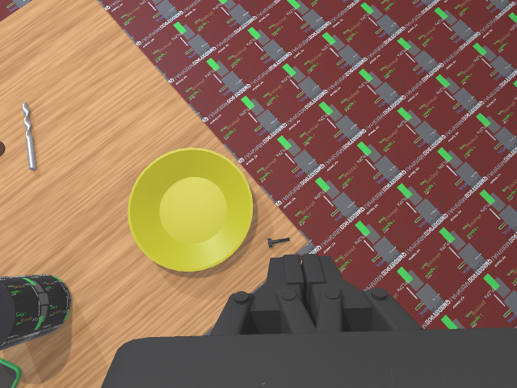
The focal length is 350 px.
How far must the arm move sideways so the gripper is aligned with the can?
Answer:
left by 25.0 cm
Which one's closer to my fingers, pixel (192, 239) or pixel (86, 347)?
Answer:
pixel (192, 239)
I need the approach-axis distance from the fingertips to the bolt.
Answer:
26.4 cm
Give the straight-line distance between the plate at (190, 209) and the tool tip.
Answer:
33.4 cm
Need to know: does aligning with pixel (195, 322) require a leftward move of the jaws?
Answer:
yes
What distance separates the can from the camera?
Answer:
35.7 cm
